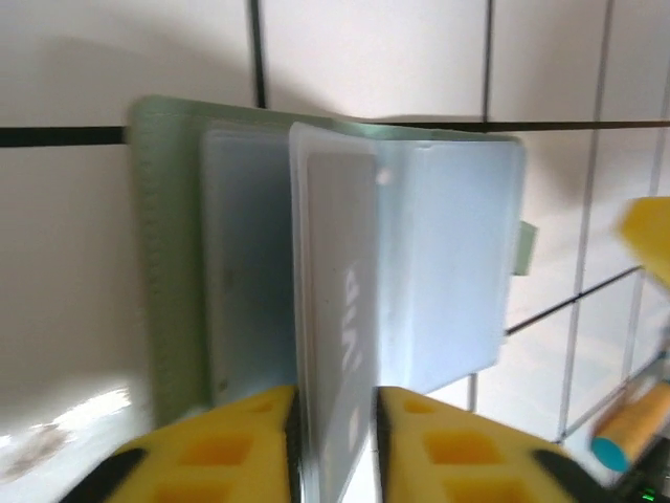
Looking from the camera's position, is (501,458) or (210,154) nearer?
(501,458)

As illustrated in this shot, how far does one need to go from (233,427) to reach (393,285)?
0.081m

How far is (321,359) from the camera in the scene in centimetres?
8.8

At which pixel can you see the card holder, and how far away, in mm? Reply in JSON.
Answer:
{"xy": [169, 262], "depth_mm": 102}

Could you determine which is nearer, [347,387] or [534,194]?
[347,387]

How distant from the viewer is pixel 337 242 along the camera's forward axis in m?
0.097

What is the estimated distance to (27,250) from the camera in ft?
0.287

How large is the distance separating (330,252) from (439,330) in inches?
3.24

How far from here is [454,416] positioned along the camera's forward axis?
7.5 centimetres

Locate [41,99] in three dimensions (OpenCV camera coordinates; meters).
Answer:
(-0.060, -0.032, 0.084)

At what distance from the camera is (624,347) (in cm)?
31.3

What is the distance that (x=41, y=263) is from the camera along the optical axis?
89 mm

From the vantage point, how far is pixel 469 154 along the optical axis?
0.152m

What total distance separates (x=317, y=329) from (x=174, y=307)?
0.041m

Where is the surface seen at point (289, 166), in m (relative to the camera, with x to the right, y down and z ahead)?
(-0.011, -0.023, 0.108)

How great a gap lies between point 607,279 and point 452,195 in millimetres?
190

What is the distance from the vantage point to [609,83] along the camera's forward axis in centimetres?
22.4

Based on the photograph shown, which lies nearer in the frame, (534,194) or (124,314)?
(124,314)

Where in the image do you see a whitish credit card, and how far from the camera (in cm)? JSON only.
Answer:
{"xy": [335, 305], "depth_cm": 9.6}
